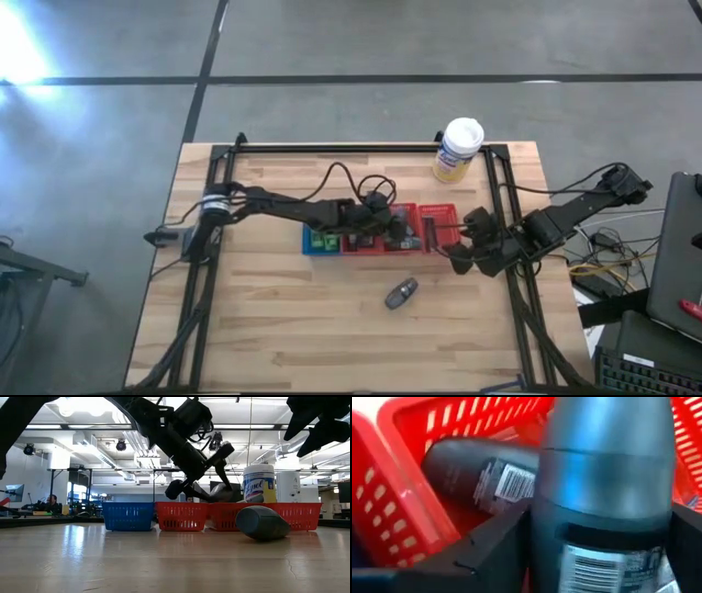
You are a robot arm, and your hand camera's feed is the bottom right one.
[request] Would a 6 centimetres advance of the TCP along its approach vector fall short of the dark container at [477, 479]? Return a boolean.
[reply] false
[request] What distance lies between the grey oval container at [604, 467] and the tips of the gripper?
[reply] 3.6 centimetres
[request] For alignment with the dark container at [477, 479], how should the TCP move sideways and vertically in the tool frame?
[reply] 5.5 centimetres left / 0.1 centimetres up
